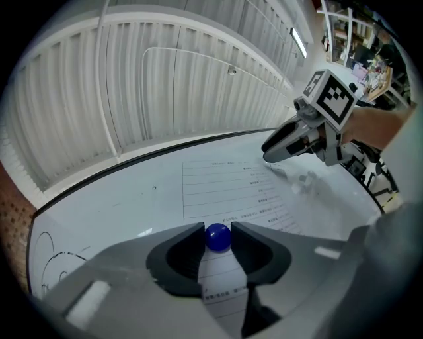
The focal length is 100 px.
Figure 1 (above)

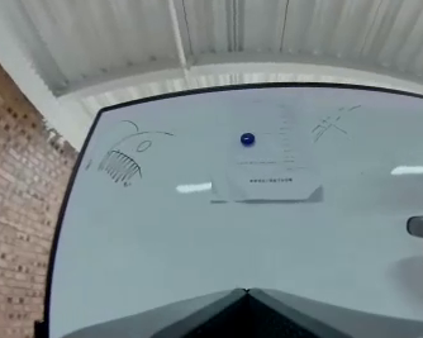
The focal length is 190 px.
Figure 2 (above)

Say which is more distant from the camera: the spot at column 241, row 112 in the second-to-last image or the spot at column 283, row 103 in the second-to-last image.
The spot at column 283, row 103 in the second-to-last image
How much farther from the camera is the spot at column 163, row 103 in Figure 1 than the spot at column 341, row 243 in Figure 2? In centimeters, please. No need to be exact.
70 centimetres
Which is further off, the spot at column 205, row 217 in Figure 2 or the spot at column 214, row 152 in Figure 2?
The spot at column 214, row 152 in Figure 2
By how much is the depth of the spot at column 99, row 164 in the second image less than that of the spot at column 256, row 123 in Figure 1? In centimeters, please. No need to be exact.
185 centimetres
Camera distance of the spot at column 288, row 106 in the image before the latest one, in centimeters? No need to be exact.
About 249 centimetres
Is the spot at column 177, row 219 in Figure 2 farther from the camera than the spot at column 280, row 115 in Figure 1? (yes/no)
No
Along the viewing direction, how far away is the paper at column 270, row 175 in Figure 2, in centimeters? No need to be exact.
About 34 centimetres
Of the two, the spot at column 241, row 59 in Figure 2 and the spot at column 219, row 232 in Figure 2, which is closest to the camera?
The spot at column 219, row 232 in Figure 2
